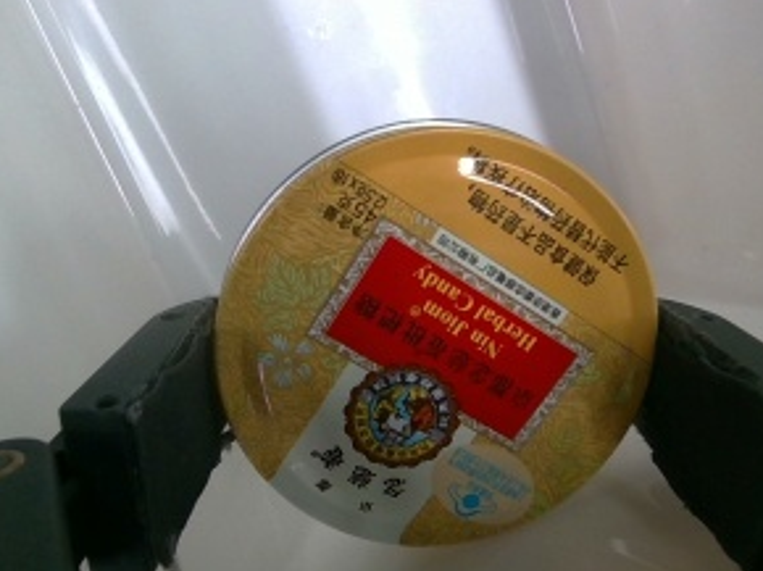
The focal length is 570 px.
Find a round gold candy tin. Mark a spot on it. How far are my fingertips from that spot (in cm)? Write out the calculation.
Where the fingertips would meet: at (428, 335), depth: about 11.2 cm
Round gold candy tin: at (435, 332), depth: about 7.7 cm
Forward = object depth - fingertip depth = 7.7 - 11.2 = -3.5 cm
Right of the fingertips: about -0.2 cm
Down from the fingertips: about -0.2 cm
Total distance = sqrt(forward^2 + right^2 + down^2) = sqrt((-3.5)^2 + (-0.2)^2 + (-0.2)^2) = 3.5 cm
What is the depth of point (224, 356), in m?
0.077
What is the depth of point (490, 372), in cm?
7.9
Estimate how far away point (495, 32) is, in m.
0.177
